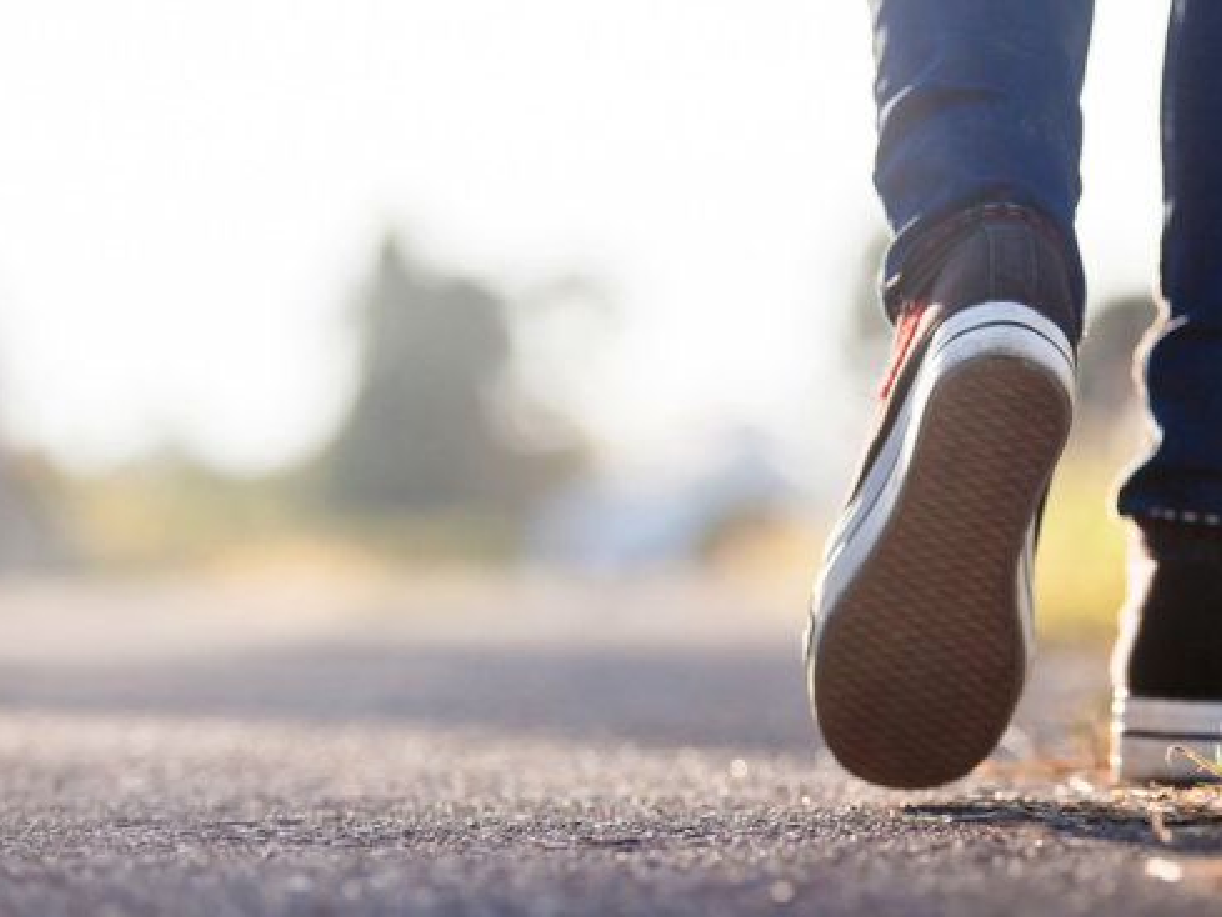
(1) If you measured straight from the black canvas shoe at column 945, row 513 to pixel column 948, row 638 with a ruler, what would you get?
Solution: 0.06 metres.
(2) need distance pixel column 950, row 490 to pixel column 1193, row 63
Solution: 0.29 metres.
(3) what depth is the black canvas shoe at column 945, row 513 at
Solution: 1.20 metres.
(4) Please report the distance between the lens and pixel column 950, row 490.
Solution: 1.20 metres.
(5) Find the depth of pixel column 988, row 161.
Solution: 1.27 metres.
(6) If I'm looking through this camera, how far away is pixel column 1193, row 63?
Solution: 1.32 metres.
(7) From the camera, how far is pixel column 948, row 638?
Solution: 1.21 metres.
